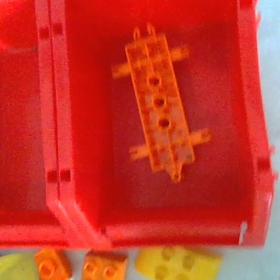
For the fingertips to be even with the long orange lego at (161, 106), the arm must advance 0.156 metres.
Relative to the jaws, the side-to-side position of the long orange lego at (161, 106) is 0.004 metres to the right.
